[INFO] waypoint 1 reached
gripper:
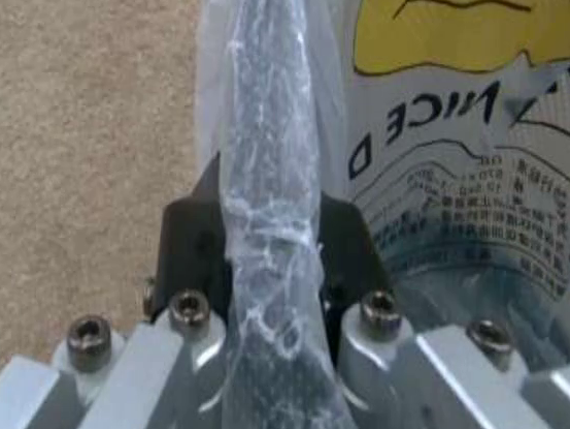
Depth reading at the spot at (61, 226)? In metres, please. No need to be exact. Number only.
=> 0.34
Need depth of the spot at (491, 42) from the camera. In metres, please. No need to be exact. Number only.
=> 0.19
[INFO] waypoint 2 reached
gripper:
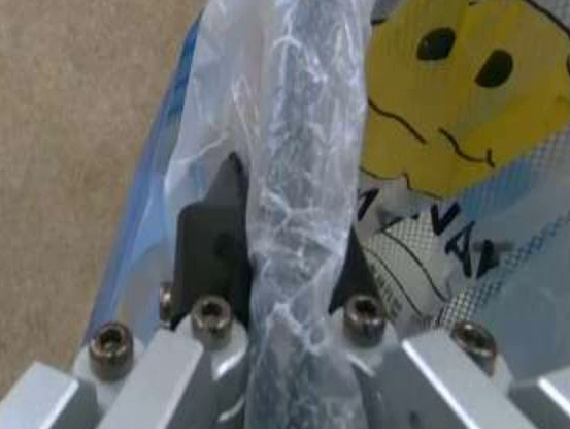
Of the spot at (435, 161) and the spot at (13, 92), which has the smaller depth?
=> spot at (435, 161)
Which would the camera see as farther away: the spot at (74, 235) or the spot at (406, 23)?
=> spot at (74, 235)
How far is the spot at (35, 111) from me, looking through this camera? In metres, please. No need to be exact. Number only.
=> 0.53
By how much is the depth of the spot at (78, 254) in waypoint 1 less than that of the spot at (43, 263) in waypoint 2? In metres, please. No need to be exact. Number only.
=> 0.13
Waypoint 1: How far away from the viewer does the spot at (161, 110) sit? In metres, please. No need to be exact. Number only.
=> 0.37
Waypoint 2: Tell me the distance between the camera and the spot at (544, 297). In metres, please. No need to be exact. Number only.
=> 0.23
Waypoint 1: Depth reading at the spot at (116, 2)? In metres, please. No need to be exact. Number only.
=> 0.40
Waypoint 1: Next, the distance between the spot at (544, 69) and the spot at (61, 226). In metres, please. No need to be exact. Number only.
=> 0.29
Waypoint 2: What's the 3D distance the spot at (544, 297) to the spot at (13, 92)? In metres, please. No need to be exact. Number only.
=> 0.53
